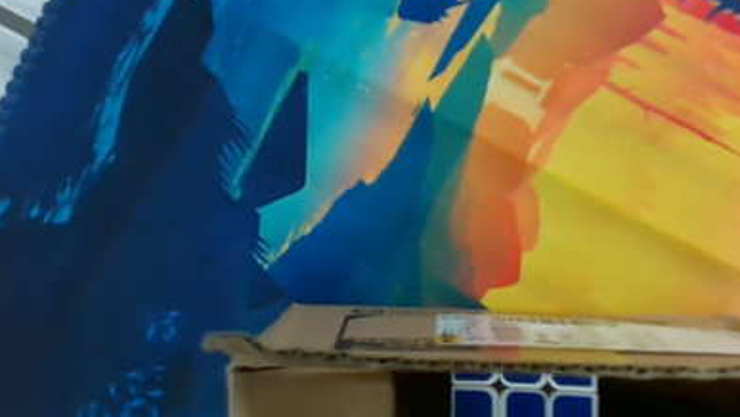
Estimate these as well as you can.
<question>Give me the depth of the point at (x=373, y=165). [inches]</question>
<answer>15.9 inches from the camera.</answer>
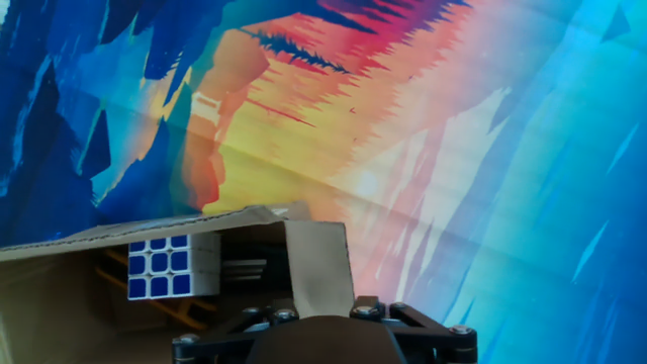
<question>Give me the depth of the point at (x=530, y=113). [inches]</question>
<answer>16.6 inches from the camera.</answer>
